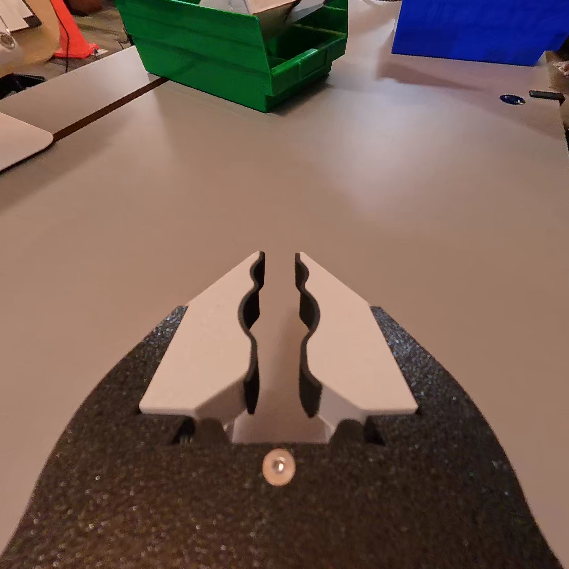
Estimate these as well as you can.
[request] How far is the point at (534, 56) to the grey worktop seen at (376, 189) (inches)? Answer in a sentence.
[reply] From the point at (534, 56) to the grey worktop seen at (376, 189) it is 20.6 inches.
[request] Looking from the camera, how much further away is the green bin seen at (203, 39) than the grey worktop seen at (376, 189) (inches)? Answer in a sentence.
[reply] With the grey worktop seen at (376, 189) set to zero depth, the green bin seen at (203, 39) sits at 2.3 inches.
[request] From where this photo was taken, how far away is the blue bin seen at (480, 19) (inches)? Answer in a sentence.
[reply] Measured from the camera, the blue bin seen at (480, 19) is 18.7 inches away.
